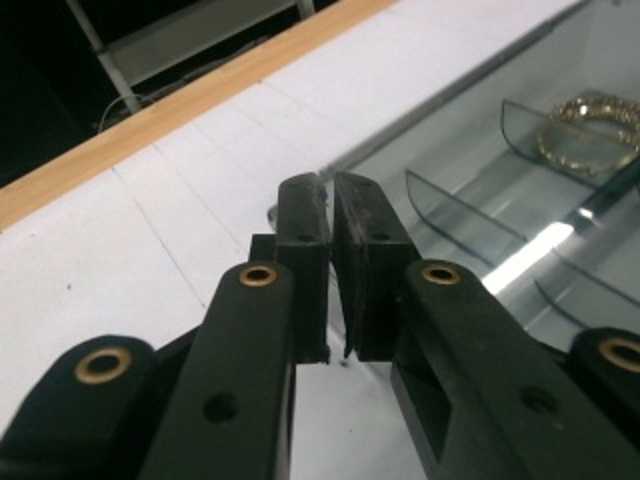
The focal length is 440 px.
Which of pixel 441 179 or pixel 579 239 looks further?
pixel 441 179

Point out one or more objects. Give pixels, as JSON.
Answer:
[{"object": "clear box lid", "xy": [529, 257]}]

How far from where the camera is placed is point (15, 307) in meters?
0.217

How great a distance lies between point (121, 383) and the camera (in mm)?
57

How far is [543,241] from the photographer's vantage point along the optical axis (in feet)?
0.567

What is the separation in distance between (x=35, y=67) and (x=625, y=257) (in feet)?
5.012

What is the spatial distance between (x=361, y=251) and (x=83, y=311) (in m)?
0.173

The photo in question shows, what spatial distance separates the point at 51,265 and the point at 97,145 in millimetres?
154

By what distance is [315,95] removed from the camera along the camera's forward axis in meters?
0.286

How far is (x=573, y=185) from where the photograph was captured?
188 mm

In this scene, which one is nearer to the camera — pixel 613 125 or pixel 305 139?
pixel 613 125

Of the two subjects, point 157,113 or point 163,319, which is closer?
point 163,319

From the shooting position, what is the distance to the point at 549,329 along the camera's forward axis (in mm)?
149

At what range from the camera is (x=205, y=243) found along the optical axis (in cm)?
21.7

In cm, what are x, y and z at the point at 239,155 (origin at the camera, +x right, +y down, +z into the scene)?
(-4.9, -5.1, 26.1)

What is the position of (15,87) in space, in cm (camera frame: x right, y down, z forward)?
(-91.6, -46.0, 125.9)

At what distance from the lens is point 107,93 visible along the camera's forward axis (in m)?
1.423

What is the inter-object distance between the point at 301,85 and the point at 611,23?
0.578 ft
